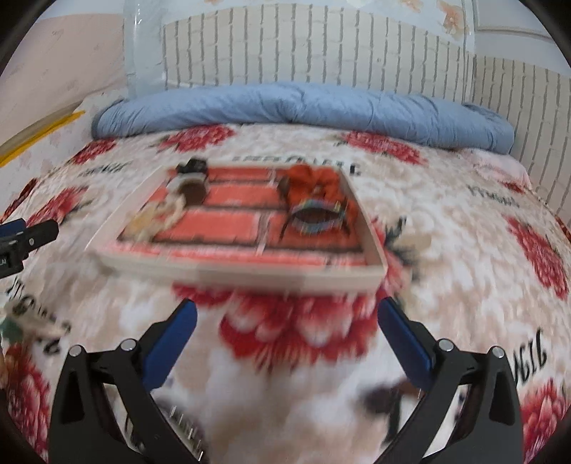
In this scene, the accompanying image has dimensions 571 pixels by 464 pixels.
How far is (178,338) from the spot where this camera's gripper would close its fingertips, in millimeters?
69

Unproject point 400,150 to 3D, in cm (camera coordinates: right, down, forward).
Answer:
(34.3, -25.0, 56.3)

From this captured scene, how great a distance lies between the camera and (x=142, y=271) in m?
0.192

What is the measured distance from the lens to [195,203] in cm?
29.7

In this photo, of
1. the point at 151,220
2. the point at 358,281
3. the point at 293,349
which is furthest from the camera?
the point at 151,220

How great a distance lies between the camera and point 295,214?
0.241m

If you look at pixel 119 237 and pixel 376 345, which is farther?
pixel 119 237

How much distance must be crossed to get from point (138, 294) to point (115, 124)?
3.154 feet

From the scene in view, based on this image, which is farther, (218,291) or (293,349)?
(218,291)

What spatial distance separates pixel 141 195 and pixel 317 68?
105.1 cm

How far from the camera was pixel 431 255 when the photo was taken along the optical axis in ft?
0.804

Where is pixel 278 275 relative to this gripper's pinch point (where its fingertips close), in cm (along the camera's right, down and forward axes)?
(-0.8, -0.2, 5.4)

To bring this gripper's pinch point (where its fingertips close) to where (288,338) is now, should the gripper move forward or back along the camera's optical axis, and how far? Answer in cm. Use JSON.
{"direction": "forward", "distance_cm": 4.2}

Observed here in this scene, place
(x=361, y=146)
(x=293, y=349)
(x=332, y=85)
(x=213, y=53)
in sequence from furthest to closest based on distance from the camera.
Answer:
(x=213, y=53) > (x=332, y=85) > (x=361, y=146) > (x=293, y=349)

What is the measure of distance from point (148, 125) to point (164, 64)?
1.904ft

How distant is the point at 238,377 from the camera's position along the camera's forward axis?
5.55 inches

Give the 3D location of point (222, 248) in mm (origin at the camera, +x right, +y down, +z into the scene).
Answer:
(-71, 16, 241)

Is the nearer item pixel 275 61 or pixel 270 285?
pixel 270 285

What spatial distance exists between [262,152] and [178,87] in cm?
98.6

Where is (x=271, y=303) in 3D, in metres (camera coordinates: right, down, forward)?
(-0.014, 0.064, 0.197)

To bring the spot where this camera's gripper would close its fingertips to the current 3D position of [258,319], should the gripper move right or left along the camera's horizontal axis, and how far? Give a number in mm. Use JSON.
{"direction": "left", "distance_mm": 26}

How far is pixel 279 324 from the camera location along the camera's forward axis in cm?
18.1

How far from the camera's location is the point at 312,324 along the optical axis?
0.598 feet

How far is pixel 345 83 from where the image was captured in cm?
91.6

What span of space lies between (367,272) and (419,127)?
73.3 centimetres

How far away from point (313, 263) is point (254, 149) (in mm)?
367

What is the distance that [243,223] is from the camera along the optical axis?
0.908ft
